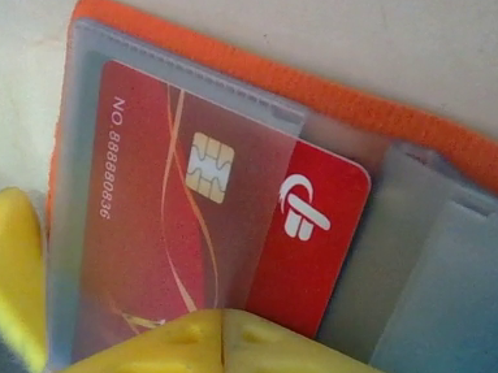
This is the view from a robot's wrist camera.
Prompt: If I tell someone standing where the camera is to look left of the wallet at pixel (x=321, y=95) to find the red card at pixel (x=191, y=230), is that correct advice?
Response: Yes.

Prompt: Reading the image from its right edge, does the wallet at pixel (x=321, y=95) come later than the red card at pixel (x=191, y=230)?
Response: No.

